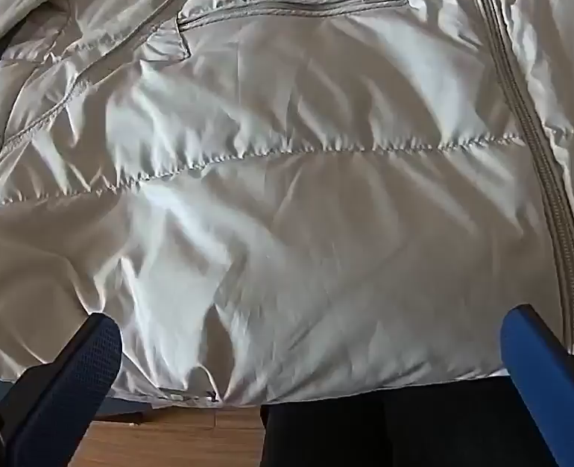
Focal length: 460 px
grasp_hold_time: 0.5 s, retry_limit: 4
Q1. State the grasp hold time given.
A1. 0.5 seconds

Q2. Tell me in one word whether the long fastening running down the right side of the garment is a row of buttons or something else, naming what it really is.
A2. Zipper

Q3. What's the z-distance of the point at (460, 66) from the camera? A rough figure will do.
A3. Around 0.18 meters.

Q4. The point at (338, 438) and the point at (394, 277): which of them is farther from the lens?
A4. The point at (338, 438).

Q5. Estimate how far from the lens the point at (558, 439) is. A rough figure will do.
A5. Around 0.07 meters.

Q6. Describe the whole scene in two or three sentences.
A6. A pale, shiny padded garment with horizontal stitched seams and zippers fills most of the view. Below its hem, a strip of brown wood-look surface and a large black area are visible. The two dark blue gripper fingers reach in from the lower left and lower right.

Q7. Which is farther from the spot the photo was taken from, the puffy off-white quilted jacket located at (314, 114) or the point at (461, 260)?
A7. The puffy off-white quilted jacket located at (314, 114).

